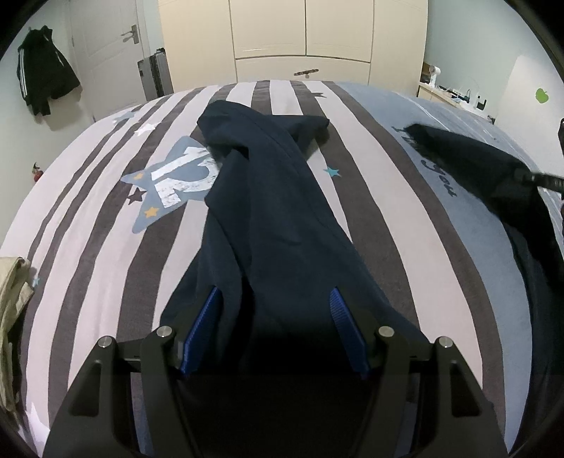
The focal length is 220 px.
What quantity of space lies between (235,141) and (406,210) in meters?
0.187

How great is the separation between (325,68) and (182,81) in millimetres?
833

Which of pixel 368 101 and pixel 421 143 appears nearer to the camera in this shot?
pixel 421 143

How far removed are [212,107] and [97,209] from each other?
20.7 cm

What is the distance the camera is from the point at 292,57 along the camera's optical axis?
90.8cm

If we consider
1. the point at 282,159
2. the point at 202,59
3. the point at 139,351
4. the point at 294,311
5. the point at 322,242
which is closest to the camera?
the point at 139,351

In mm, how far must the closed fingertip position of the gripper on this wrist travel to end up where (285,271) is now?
11

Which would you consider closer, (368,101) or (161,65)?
(368,101)

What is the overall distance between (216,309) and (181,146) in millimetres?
283

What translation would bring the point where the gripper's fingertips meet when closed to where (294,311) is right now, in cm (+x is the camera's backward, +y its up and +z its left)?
(0.7, -1.5, -1.1)

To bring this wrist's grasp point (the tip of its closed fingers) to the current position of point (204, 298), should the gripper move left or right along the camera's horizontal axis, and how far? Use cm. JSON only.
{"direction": "left", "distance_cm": 3.6}

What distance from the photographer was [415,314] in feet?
0.430

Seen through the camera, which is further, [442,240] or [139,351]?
[442,240]

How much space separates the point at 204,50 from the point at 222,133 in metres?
1.134

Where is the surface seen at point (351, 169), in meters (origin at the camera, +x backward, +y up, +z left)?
(-0.243, 0.072, -0.090)

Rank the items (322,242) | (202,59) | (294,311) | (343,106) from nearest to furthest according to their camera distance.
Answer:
(294,311) → (322,242) → (343,106) → (202,59)

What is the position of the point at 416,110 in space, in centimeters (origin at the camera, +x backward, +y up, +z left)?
(-42.3, 31.7, -37.2)

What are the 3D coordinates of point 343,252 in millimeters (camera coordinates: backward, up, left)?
(-143, -16, -45)

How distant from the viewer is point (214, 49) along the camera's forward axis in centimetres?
83.4

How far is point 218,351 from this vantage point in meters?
0.109

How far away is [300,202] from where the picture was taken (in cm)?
15.9

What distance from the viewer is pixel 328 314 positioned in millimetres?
119

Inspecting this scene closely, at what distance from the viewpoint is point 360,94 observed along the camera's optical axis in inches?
18.16

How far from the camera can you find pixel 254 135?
0.188m

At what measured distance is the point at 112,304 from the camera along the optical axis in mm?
140

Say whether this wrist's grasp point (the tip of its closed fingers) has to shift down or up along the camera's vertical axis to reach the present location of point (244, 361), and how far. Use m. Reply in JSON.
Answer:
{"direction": "down", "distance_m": 0.046}

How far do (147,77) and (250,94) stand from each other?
1.171m
